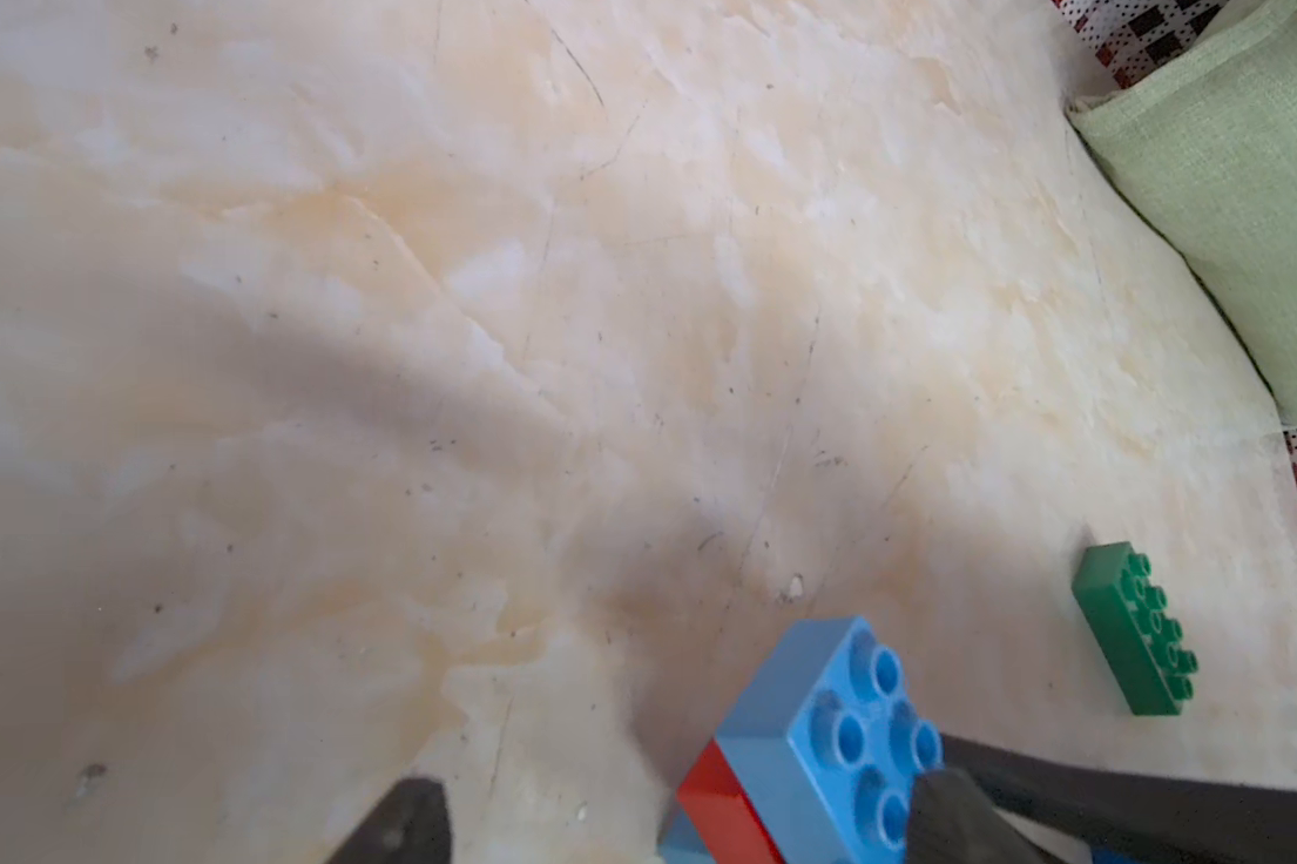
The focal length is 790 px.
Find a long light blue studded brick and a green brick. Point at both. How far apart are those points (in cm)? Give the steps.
Long light blue studded brick: pixel (823, 738), depth ≈ 13.9 cm
Green brick: pixel (1128, 621), depth ≈ 33.5 cm
Difference in the image plane ≈ 17.1 cm
Depth difference = 33.5 - 13.9 = 19.6 cm
Distance = √(difference in the image plane² + depth difference²) = √(17.1² + 19.6²) = 26.0 cm
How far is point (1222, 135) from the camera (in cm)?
48.8
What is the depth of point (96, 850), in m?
0.118
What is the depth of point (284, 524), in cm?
14.8
